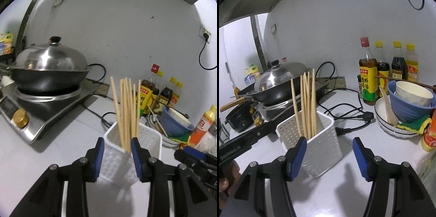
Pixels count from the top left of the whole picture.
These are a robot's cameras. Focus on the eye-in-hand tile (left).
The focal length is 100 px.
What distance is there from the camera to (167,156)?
29.7cm

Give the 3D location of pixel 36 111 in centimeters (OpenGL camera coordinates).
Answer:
(-18.1, -0.4, -21.2)

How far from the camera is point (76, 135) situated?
294mm

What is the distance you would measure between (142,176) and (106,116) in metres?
0.36

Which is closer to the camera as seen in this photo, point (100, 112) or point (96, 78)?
point (100, 112)

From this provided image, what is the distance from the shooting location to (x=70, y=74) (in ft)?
0.83

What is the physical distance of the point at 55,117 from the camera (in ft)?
0.74

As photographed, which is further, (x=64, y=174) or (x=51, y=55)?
(x=51, y=55)

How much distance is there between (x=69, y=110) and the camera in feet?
1.13

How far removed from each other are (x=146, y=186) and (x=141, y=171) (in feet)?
0.67

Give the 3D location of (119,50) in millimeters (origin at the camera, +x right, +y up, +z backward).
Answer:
(52, 306, -480)

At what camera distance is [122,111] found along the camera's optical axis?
213mm

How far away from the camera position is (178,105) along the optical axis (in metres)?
0.51

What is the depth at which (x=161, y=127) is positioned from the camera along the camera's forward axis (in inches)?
13.42

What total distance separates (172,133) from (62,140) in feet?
1.25

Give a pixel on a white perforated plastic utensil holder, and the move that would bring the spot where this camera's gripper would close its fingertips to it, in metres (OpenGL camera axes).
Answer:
(118, 160), offset (0.004, -0.040, -0.018)

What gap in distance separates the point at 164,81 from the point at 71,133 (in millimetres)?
507

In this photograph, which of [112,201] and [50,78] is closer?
[112,201]
